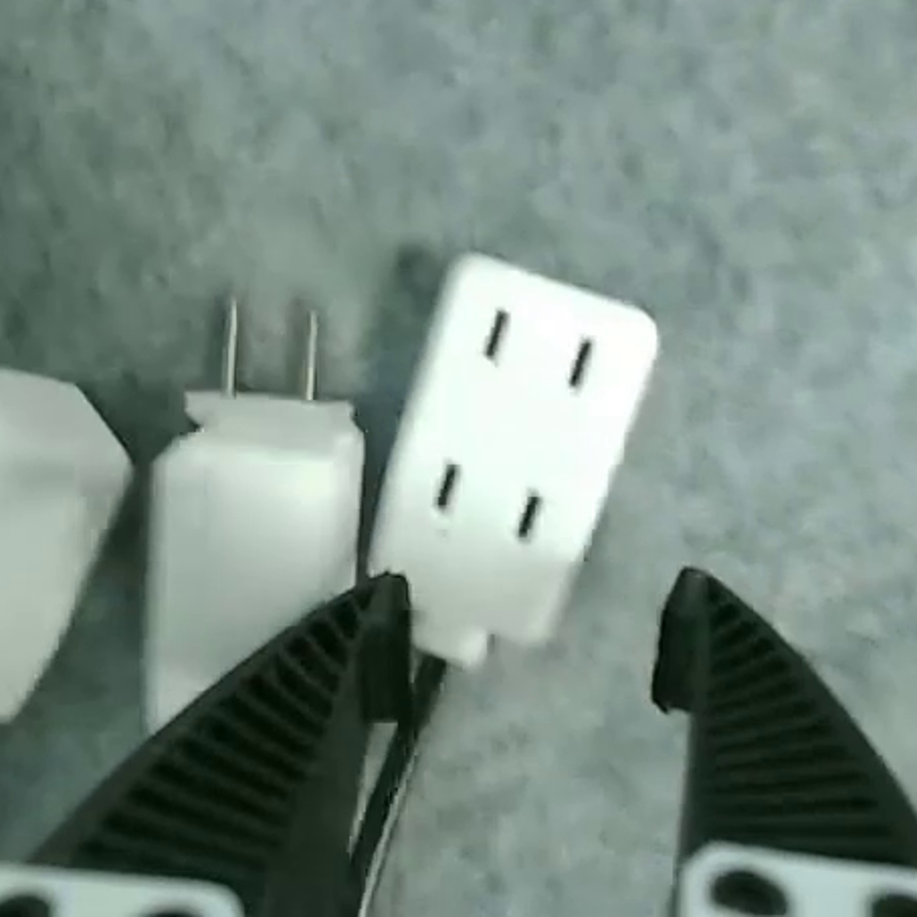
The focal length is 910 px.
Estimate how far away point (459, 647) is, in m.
0.14
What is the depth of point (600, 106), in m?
0.14
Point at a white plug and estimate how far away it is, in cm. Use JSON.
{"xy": [532, 376], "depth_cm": 12.6}
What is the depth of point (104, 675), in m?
0.16
